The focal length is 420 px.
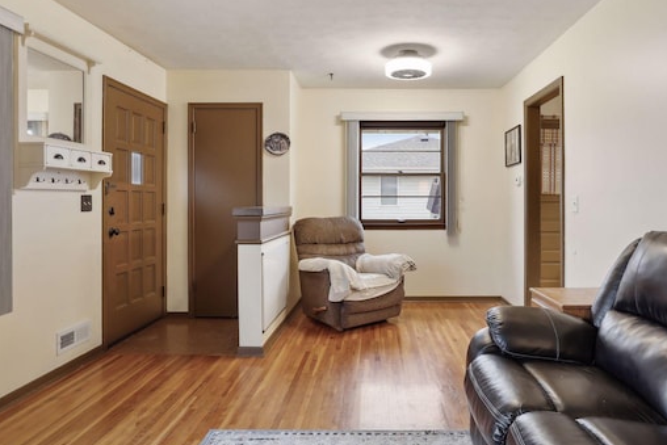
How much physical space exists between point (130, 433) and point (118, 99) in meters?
2.64

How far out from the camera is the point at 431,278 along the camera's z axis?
486 cm

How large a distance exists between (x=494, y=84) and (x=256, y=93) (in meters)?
2.58

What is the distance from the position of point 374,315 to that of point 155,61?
3164 millimetres

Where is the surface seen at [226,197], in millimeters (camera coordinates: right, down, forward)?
(-1076, -258, 4417)

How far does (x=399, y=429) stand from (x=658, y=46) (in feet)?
7.83

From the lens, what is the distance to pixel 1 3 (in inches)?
99.7

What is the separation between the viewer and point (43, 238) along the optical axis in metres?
2.90

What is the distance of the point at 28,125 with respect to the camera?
9.00ft

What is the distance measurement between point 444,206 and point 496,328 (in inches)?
123

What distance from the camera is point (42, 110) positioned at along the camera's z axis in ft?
9.40

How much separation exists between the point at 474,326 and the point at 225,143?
304 cm

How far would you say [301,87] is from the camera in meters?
4.82

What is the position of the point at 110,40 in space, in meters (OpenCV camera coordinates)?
(-1.78, -1.47, 3.52)

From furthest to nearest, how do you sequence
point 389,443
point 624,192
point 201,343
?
point 201,343 → point 624,192 → point 389,443

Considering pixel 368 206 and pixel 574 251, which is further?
pixel 368 206

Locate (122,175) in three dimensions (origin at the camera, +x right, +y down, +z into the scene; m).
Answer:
(-1.78, -0.41, 3.75)

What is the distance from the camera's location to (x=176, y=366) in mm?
3128

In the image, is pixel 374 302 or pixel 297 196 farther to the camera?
pixel 297 196

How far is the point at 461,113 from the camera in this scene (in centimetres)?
466

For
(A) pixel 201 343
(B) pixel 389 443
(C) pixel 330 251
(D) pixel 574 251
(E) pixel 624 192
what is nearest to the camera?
(B) pixel 389 443

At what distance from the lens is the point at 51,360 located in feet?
9.70

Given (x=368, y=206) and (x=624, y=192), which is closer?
(x=624, y=192)
